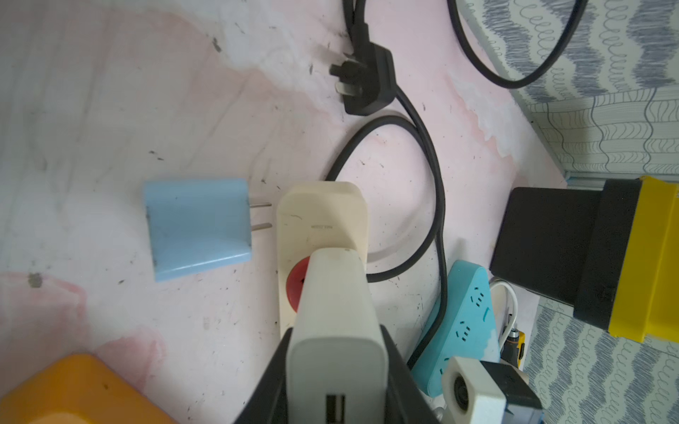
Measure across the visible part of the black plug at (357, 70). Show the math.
Actual span ≈ 3.4 cm
Opposite edges: (339, 79), (391, 56)
Span in the image = √((391 − 339)² + (79 − 56)²) = 57 px
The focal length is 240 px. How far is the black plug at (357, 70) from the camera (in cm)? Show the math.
Distance from the camera = focal length × actual span ÷ span in the image = 240 × 3.4 ÷ 57 = 14.3 cm
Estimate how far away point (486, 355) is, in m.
0.289
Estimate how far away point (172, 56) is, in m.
0.112
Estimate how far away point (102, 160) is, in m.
0.103
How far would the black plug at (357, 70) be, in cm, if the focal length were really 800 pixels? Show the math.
Distance from the camera = focal length × actual span ÷ span in the image = 800 × 3.4 ÷ 57 = 47.7 cm
